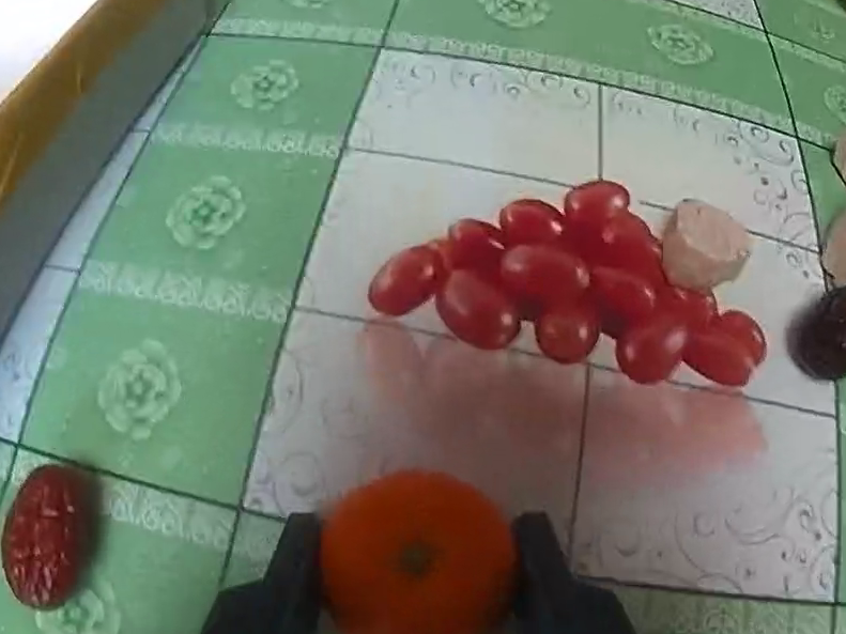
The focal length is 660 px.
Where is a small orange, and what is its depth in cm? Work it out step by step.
Pixel: (420, 560)
Edge pixels: (321, 571), (516, 571)
Size in pixels = 516 − 321 = 195 px
Physical size ≈ 3.1 cm
Depth = focal length × physical size ÷ size in pixels = 660 × 3.1 ÷ 195 = 10.5 cm
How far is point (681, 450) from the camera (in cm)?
13.5
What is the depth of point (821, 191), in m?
0.168
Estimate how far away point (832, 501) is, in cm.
13.0
